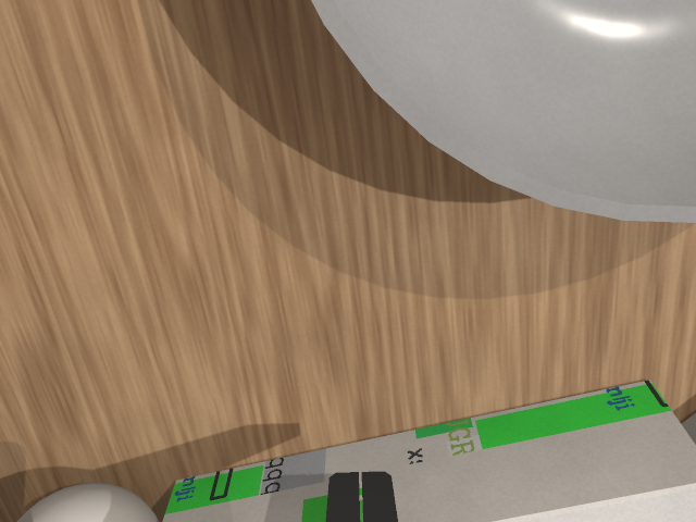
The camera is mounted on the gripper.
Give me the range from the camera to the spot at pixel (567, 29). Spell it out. Twelve centimetres
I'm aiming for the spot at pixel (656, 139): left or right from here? Right
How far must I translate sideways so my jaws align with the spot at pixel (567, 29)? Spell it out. Right by four centimetres
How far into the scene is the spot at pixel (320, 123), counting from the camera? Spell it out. Fourteen centimetres
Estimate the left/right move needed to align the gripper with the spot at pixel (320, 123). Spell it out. Left by one centimetre
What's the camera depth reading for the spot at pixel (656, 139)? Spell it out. Twelve centimetres
